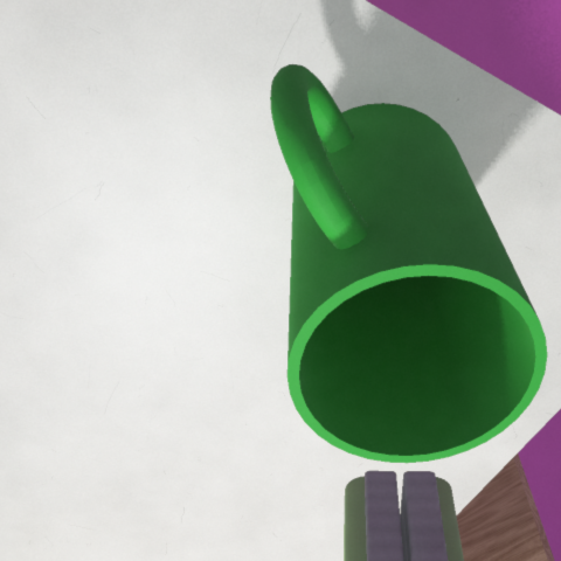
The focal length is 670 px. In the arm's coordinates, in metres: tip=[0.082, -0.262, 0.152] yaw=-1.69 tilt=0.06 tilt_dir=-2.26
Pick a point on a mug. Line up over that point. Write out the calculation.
Mug: pixel (406, 333)
Spot straight below the gripper: (346, 142)
Error right in the picture ≈ 0.018 m
Error up in the picture ≈ -0.049 m
Picture right, in the arm's axes = (cos(yaw), sin(yaw)) = (cos(-1.69), sin(-1.69)) = (-0.119, -0.993)
Picture up, in the arm's axes = (-sin(yaw), cos(yaw)) = (0.993, -0.119)
Move = error right * picture right + error up * picture up = 0.018 * (-0.119, -0.993) + (-0.049) * (0.993, -0.119) = (-0.051, -0.012) m
Goal = tip + move = (0.082, -0.262) + (-0.051, -0.012) = (0.031, -0.274) m
Distance to move = sqrt((-0.051)^2 + (-0.012)^2) = 0.052 m
Lined up before the move (within 0.02 m)? 0.052 >= 0.02, so no
